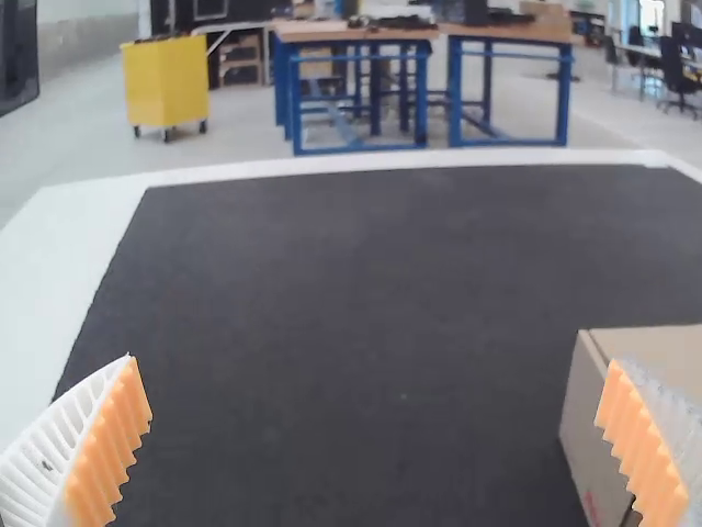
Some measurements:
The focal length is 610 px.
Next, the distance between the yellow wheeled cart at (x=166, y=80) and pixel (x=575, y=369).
Roughly 4.38 m in a straight line.
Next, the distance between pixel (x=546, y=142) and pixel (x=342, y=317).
Roughly 3.22 m in a straight line.
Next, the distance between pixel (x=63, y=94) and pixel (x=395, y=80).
Roughly 4.23 m in a straight line.
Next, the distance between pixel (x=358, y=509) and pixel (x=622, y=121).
Roughly 5.96 m in a straight line.
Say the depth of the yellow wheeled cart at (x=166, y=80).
4.09 m or so.
